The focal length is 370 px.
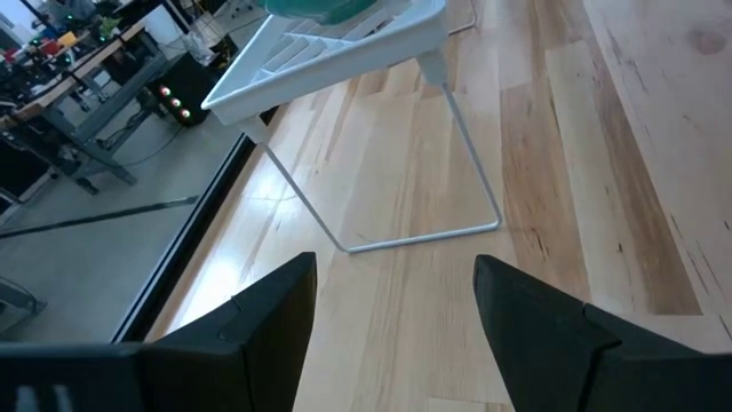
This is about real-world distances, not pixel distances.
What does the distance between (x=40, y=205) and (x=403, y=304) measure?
13.620ft

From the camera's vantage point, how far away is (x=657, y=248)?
0.667 ft

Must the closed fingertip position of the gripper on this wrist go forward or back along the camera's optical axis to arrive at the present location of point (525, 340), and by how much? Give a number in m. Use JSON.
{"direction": "back", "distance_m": 0.030}

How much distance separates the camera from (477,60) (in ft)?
1.345

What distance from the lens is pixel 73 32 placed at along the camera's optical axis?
2619 millimetres

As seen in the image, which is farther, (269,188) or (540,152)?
(269,188)

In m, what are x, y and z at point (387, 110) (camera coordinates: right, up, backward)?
(0.021, 0.114, -0.427)

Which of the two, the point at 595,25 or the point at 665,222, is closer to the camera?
the point at 665,222

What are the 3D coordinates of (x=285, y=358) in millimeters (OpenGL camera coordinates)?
(-17, -31, -76)

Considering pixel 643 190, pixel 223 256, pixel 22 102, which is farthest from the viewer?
pixel 22 102

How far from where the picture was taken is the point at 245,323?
0.210 feet

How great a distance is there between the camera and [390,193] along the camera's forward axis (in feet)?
1.083

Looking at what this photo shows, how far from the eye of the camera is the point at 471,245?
0.849 feet

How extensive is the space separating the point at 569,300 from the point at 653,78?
29.6cm

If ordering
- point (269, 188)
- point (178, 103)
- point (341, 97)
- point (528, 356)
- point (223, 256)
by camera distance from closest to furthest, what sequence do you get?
point (528, 356)
point (223, 256)
point (269, 188)
point (341, 97)
point (178, 103)

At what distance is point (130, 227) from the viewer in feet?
7.396

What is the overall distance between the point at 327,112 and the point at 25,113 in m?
2.793

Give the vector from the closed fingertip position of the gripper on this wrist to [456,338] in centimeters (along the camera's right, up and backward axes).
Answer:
(4.2, -5.8, -11.1)

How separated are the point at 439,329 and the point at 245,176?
0.333 metres

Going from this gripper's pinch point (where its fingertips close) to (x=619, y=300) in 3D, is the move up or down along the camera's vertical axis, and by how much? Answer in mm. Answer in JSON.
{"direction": "down", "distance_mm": 29}

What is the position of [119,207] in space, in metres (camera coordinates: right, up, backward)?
(-1.713, 0.013, -2.523)

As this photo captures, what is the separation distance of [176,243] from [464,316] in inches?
12.49

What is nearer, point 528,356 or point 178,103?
point 528,356

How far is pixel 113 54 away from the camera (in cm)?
279.8

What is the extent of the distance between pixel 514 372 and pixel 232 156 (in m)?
0.471

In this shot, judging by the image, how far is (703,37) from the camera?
0.285 meters

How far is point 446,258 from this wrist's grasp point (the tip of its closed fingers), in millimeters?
158
